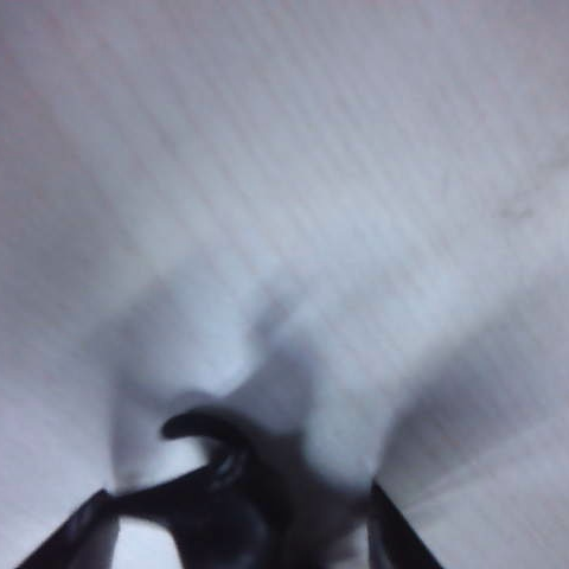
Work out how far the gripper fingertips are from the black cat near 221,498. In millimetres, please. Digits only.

5

